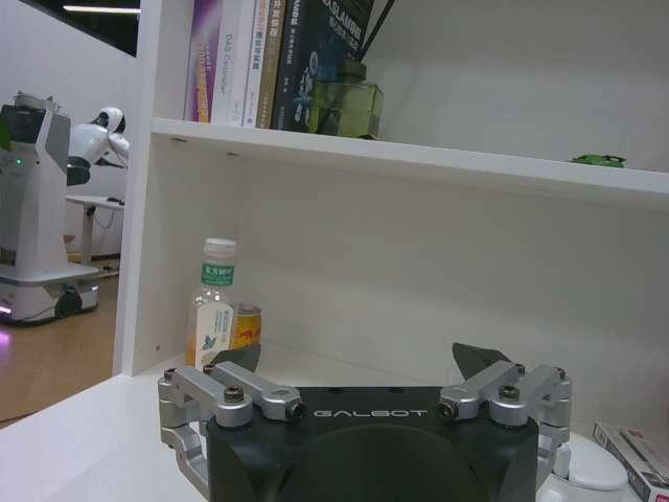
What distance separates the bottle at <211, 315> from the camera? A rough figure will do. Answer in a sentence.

Its depth is about 0.52m.

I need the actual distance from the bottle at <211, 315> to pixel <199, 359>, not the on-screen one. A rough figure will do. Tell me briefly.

Approximately 0.06m.

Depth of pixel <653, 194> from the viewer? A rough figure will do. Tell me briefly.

0.38m from the camera.

